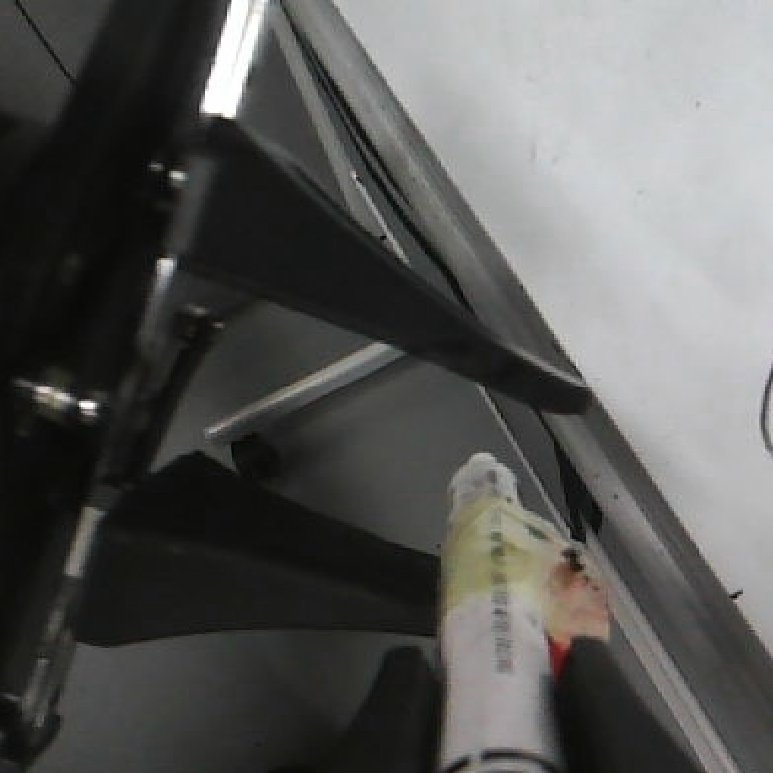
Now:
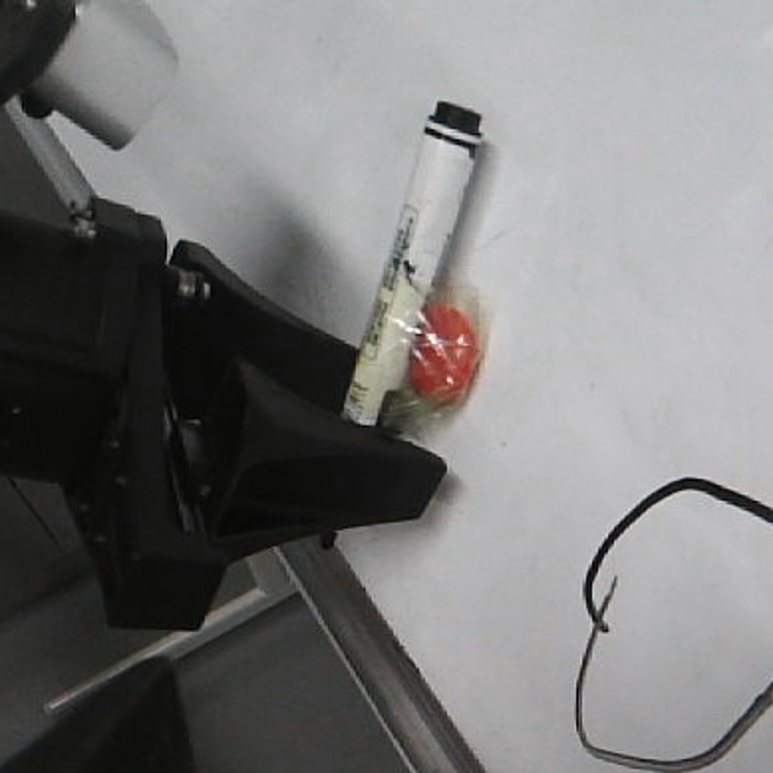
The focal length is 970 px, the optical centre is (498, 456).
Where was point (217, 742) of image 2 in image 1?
[361, 478]
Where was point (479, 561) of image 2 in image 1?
[659, 249]
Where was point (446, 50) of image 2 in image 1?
out of view
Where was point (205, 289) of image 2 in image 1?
out of view
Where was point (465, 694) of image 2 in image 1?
[633, 398]
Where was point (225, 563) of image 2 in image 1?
moved
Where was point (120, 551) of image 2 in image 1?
moved
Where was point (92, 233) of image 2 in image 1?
moved
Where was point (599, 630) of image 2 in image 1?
out of view
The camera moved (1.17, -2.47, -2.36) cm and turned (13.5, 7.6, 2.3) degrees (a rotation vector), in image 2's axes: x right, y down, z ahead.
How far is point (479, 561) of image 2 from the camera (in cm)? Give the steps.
Match in image 1: (659, 249)
Lens distortion: small
With the camera's turn undone = (659, 249) rotated by (-13.5, -7.6, -2.3) degrees = (523, 478)
Disparity in y = 478 - 561 = -83 px
Pixels from centre = 478 - 456 = 22 px
Depth = (focal length * move down - pixels from centre * move ahead) / disparity = (970 * (-2.47) - 22 * (-2.36)) / (-83) = (-2395.9 - (-51.92)) / (-83) = -2343.98 / (-83) = 28.2 cm
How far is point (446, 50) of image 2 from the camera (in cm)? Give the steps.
Match in image 1: out of view, so can't triangulate
Depth by eye ~ 28.6 cm
